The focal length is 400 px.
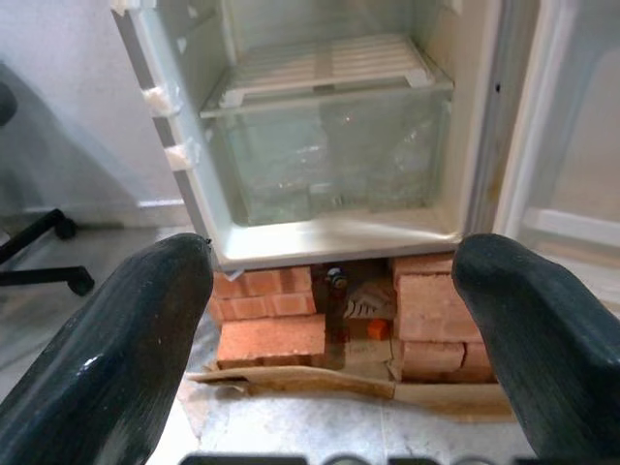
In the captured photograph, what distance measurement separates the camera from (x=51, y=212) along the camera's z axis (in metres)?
1.11

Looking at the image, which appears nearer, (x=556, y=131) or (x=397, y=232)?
(x=556, y=131)

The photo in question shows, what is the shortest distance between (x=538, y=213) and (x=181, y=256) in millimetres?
444

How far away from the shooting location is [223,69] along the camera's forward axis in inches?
27.70

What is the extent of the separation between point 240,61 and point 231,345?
0.52m

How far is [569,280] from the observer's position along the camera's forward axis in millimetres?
71

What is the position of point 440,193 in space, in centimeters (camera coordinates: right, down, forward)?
(21.8, -6.6, 67.6)

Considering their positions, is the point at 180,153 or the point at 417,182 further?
the point at 417,182

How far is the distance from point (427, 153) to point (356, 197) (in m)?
0.14

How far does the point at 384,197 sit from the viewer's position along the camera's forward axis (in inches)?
27.30

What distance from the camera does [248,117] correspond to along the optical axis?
59.1cm

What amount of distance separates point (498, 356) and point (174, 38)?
556 millimetres

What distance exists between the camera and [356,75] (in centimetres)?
56.8

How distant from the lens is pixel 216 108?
1.909 ft

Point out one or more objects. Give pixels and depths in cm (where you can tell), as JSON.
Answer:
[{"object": "wooden strip", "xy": [310, 381], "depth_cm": 69.8}, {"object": "clear crisper drawer", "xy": [329, 160]}]

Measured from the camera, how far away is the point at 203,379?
71.6 centimetres

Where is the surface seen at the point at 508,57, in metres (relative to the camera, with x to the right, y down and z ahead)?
(0.211, -0.188, 0.425)

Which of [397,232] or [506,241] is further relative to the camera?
[397,232]
